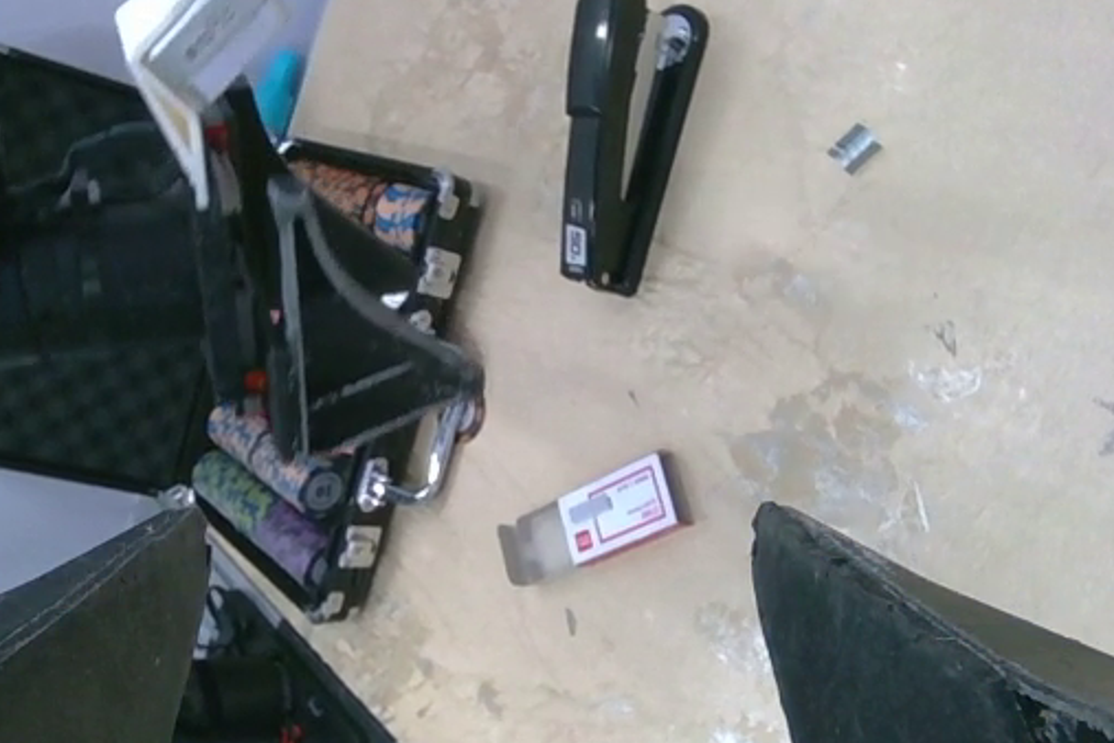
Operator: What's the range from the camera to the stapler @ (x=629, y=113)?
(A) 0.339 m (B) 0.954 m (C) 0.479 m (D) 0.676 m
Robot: C
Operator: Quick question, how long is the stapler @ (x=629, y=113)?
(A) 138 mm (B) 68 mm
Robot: A
